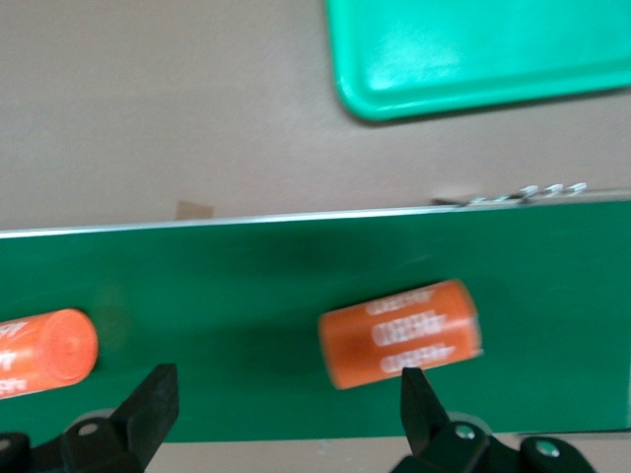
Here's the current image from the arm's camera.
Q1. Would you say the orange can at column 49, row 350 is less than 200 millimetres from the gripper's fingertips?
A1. Yes

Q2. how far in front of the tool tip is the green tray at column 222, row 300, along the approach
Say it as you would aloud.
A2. Eighty millimetres

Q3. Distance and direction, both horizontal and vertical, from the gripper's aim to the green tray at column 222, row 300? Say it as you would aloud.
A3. Left by forty-nine millimetres; up by eleven millimetres

